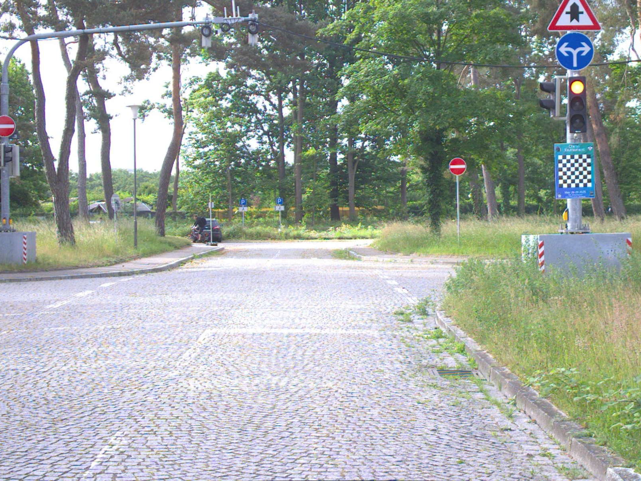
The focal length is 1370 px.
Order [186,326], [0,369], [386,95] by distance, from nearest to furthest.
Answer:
[0,369]
[186,326]
[386,95]

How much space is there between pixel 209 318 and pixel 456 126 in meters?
29.1

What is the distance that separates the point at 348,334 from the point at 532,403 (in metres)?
6.26

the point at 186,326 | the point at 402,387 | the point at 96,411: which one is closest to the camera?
the point at 96,411

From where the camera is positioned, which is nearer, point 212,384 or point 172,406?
point 172,406

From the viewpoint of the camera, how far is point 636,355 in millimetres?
9921

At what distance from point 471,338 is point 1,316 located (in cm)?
879

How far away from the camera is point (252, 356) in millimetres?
14582

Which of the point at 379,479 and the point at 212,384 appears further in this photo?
the point at 212,384

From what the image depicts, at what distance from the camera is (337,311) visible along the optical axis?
21.2 m

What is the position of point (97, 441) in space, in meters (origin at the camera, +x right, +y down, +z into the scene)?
(-1.48, 1.33, 9.17)

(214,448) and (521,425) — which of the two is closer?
(214,448)

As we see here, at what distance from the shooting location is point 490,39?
51.8 m

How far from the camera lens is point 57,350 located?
624 inches

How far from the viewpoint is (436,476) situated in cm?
809

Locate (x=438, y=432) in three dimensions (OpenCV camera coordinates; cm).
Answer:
(84, 136, 980)

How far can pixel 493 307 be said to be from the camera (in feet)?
58.3

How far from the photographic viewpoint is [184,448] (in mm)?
8897

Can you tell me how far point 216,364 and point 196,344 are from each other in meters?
2.37

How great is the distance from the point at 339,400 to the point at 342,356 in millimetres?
3538

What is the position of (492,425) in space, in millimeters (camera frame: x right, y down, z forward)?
(1327, 1417, 10600)

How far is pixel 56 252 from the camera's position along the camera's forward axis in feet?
130

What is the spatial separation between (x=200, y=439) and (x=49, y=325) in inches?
431
